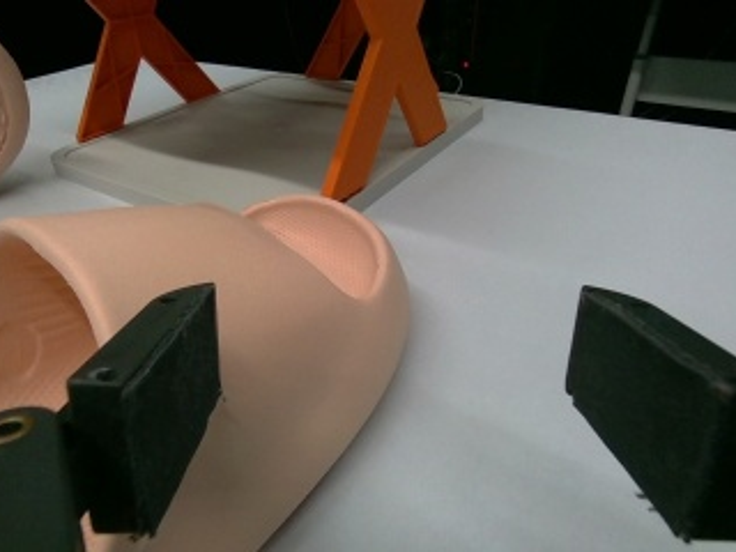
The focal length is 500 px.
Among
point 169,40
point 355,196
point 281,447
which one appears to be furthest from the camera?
point 169,40

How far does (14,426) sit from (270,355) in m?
0.07

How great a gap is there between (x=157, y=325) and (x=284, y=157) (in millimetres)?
278

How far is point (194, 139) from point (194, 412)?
33.8 centimetres

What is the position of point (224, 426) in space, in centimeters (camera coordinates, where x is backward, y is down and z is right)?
(-9.6, 2.9, -2.8)

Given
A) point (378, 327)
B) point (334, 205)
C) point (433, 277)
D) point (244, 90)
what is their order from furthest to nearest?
point (244, 90) > point (433, 277) > point (334, 205) > point (378, 327)

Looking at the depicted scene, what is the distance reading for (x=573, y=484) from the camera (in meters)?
0.15

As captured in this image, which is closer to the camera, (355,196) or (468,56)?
(355,196)

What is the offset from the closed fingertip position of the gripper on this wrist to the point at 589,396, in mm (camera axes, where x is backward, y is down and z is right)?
(18, 16, 38)

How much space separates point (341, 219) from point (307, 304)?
2.86 inches

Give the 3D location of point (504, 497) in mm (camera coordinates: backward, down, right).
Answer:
(-148, 65, 40)

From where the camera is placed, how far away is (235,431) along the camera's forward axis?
9.8 centimetres

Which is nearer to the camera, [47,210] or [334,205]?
[334,205]

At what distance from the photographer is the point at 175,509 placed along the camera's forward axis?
0.09 metres

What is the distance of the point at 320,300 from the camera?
14.9 cm

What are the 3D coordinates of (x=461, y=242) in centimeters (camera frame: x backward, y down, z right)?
(-26.3, -1.7, 4.8)

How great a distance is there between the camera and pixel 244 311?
0.12 m

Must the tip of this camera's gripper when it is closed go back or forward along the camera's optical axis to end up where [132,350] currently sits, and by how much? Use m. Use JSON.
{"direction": "back", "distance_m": 0.045}

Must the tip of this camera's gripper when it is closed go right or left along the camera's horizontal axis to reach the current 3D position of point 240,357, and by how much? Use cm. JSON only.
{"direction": "left", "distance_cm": 3.1}

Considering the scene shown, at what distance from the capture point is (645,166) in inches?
12.99

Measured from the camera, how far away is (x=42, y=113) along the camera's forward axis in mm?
477

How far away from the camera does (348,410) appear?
0.15 m

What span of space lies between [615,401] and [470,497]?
7.7 centimetres

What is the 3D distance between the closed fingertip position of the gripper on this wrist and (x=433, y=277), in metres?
0.13

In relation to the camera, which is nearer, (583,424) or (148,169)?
(583,424)

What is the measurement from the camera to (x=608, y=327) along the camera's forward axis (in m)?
0.09

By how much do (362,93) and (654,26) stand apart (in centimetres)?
178.7
